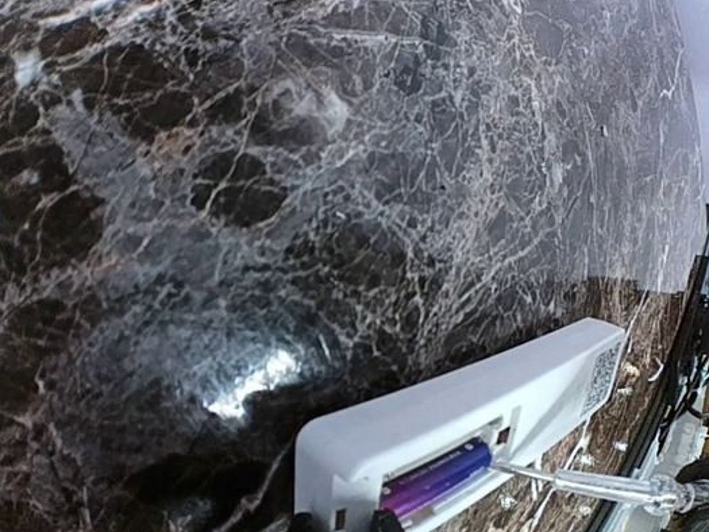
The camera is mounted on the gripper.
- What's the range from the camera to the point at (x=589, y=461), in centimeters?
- 23.5 cm.
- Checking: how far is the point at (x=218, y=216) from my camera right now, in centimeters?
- 8.4 cm.
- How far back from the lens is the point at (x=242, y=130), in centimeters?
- 8.6 cm.
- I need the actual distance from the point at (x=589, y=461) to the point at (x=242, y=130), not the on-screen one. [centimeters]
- 26.1 cm.
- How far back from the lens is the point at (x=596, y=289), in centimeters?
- 20.5 cm.
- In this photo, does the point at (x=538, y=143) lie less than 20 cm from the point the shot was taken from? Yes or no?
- Yes.
